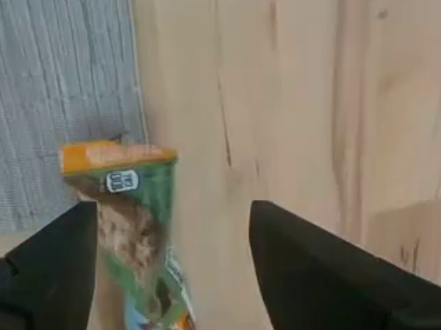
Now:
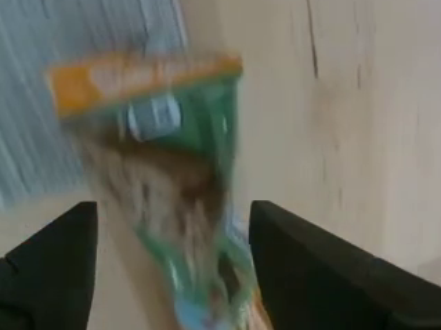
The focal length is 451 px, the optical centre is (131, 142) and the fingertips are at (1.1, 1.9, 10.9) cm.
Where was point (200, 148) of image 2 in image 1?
[149, 204]
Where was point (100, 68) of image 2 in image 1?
[93, 148]
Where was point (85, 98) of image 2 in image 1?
[81, 164]
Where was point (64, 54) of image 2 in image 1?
[71, 139]
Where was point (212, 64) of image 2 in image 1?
[159, 152]
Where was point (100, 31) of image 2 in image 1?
[95, 128]
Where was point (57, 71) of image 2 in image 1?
[66, 147]
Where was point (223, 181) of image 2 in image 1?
[163, 227]
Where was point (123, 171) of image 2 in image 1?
[99, 213]
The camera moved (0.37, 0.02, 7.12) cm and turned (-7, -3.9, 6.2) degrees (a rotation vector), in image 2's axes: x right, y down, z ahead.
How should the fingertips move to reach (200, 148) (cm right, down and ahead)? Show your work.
Same point in image 1: (149, 204)
Lens distortion: small
Without the rotation = (149, 204) rotated by (7, 3.9, -6.2) degrees = (183, 145)
Shift in x = 183 - 200 = -17 px
Pixels from centre = 183 - 131 = 52 px
Depth = (focal length × move right - pixels from centre × move ahead) / shift = (451 × 0.37 - 52 × 7.12) / (-17) = (166.87 - 370.24) / (-17) = -203.37 / (-17) = 12.0 cm
Right of the camera = (x - centre x) × depth / focal length = (200 - 131) × 12.0 / 451 = 1.8 cm
Down from the camera = (y - centre y) × depth / focal length = (148 - 142) × 12.0 / 451 = 0.2 cm
From the fingertips = (right, down, depth) - fingertips = (1.8, 0.2, 12.0) - (1.1, 1.9, 10.9) = (0.7, -1.7, 1.1) cm
Between the fingers? no
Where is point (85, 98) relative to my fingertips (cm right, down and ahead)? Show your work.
Same point in image 1: (81, 164)
Lens distortion: small
Without the rotation = (81, 164) rotated by (7, 3.9, -6.2) degrees = (112, 113)
Shift in x = 112 - 85 = 27 px
Pixels from centre = 112 - 131 = -19 px
Depth = (focal length × move right - pixels from centre × move ahead) / shift = (451 × 0.37 - (-19) × 7.12) / 27 = (166.87 - (-135.28)) / 27 = 302.15 / 27 = 11.2 cm
Right of the camera = (x - centre x) × depth / focal length = (85 - 131) × 11.2 / 451 = -1.1 cm
Down from the camera = (y - centre y) × depth / focal length = (98 - 142) × 11.2 / 451 = -1.1 cm
From the fingertips = (right, down, depth) - fingertips = (-1.1, -1.1, 11.2) - (1.1, 1.9, 10.9) = (-2.2, -3.0, 0.3) cm
Between the fingers? no
